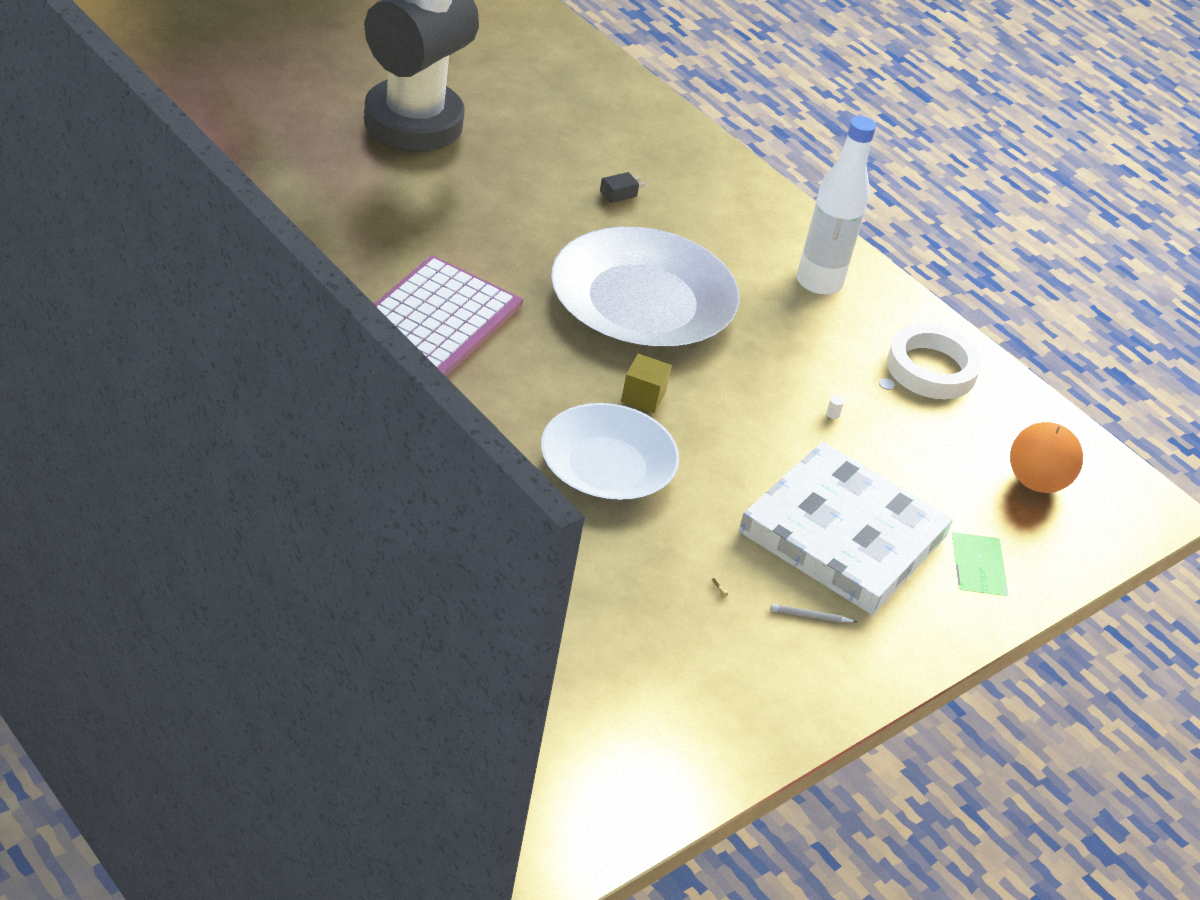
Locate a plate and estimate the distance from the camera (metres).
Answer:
[610,451], 2.075 metres

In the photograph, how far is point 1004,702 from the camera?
282.5 centimetres

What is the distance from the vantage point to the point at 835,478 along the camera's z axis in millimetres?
2057

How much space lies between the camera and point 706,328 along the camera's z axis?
223.5 cm

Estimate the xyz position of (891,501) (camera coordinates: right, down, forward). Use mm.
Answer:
(314, 55, 2043)

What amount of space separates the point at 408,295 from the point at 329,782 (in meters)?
0.703

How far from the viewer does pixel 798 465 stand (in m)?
2.064

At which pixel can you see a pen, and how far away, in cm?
(809,613), 193.6 cm

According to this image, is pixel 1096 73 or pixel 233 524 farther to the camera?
pixel 1096 73

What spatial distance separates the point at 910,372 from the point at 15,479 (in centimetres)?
102.6

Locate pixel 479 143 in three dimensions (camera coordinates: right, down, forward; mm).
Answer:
(-157, -400, 2477)

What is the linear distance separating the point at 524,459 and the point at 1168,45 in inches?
139.02

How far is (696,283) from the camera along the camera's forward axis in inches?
90.98

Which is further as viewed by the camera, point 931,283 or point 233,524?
point 931,283

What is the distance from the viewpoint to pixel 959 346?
227.0cm

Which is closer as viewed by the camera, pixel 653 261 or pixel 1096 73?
pixel 653 261

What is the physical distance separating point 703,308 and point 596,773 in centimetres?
71.1

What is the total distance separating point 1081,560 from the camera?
6.759 feet

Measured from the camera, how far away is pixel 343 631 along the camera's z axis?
1541 mm
